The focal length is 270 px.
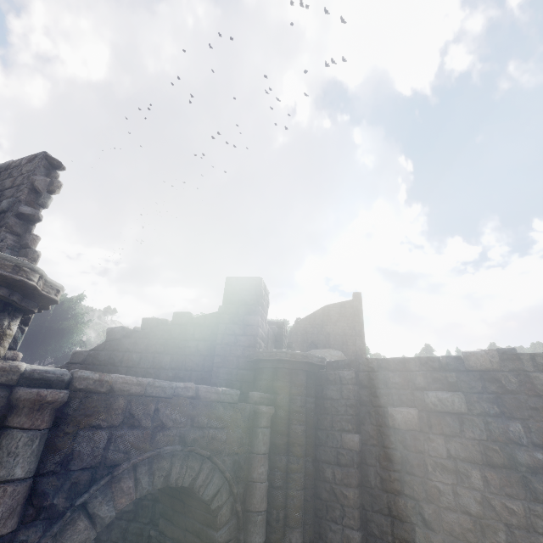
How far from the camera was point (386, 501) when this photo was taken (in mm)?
5828

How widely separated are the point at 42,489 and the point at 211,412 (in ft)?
8.86

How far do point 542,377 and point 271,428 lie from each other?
5624mm

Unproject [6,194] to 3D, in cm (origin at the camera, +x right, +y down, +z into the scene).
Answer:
(-636, -184, 651)

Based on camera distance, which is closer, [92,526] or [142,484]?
[92,526]

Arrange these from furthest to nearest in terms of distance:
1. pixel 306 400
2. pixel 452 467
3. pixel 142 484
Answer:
pixel 306 400
pixel 452 467
pixel 142 484

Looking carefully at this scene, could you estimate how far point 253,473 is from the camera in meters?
5.89

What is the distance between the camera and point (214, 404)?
18.5 feet

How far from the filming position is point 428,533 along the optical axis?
17.0 feet

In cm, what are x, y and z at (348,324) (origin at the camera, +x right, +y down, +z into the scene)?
(1160, 801, 4103)

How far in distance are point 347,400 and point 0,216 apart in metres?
9.24

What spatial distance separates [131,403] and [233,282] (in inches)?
209

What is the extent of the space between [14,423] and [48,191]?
219 inches

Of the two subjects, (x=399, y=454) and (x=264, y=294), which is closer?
(x=399, y=454)

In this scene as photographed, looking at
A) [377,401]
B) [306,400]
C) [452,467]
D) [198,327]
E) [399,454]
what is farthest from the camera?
[198,327]

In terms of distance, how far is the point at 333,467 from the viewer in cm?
654

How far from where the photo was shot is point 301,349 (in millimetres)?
39938

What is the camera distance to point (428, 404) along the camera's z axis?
19.4ft

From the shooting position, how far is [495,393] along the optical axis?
5.32m

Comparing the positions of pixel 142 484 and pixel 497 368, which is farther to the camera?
pixel 497 368

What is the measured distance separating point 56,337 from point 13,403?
36171 mm

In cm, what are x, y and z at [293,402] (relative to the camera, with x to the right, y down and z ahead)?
(56, 339, 702)

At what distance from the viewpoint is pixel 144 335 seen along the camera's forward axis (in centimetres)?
944
